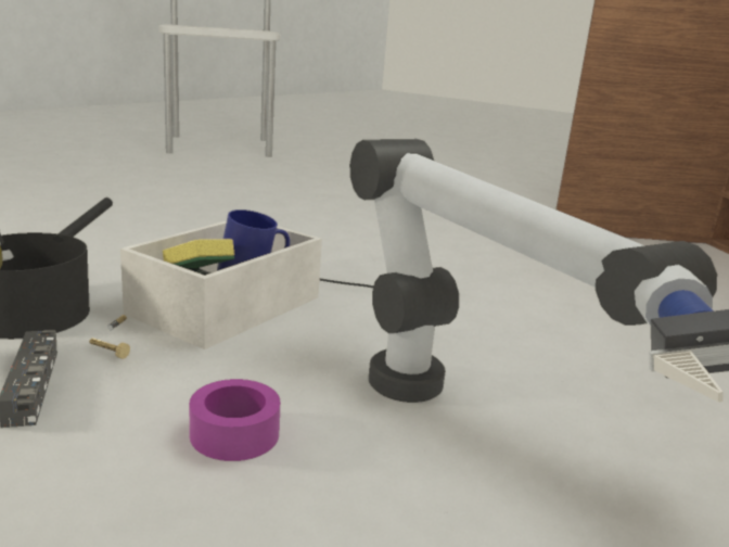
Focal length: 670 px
Does the sponge located at (x=200, y=253) fall at a range of less than 200 centimeters from the camera?
Answer: yes
how far away is the spot at (x=533, y=522) from the camera in this shot
Answer in a sentence.
Answer: That's 73.4 centimeters.
Which one is closer up, the box located at (x=27, y=380) or the bolt located at (x=118, y=351)? Answer in a sentence.
Answer: The box is closer to the camera.
The spot at (x=312, y=288) nearer to the lens than the spot at (x=212, y=252)?
Answer: no
Let me know whether the spot at (x=346, y=328) is farther from the camera than 200 centimeters.
Answer: no
Depth reading at the spot at (x=99, y=288)? Tell me briefly.
Answer: Around 124.1 centimeters.
Range to the spot at (x=160, y=266)? Tell me briefly.
Answer: Roughly 105.5 centimeters.
Depth reading at the spot at (x=284, y=257)? Tell me briefly.
Answer: 116.2 centimeters, roughly.
